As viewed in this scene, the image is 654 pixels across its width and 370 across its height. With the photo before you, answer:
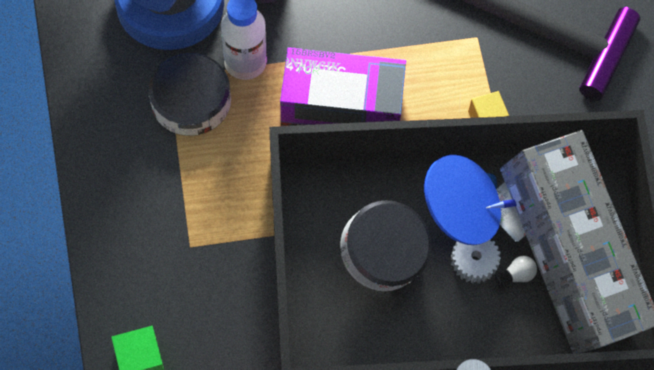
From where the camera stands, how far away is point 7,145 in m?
2.35

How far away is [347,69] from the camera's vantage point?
1391 mm

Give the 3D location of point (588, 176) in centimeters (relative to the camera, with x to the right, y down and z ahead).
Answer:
(25.0, -0.8, 129.4)

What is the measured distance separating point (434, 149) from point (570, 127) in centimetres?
14.1

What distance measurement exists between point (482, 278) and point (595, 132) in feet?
0.63

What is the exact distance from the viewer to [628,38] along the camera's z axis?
147.1 cm

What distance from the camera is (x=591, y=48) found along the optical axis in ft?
4.80

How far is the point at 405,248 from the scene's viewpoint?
131.0 centimetres

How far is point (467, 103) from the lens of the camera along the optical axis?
1456 mm

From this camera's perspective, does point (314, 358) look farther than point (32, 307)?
No

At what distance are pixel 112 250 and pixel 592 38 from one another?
1.837ft

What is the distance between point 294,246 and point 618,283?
0.33 m

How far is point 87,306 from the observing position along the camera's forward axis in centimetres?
135.1

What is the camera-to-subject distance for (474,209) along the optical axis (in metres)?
1.34

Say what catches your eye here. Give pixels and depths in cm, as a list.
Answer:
- bulb (517, 271): 134.9 cm
- coaster (462, 200): 133.6 cm

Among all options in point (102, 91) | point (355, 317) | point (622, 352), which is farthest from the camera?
point (102, 91)

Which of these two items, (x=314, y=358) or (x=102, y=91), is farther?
(x=102, y=91)

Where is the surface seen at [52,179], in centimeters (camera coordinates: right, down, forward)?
(-47.2, -1.0, 232.3)
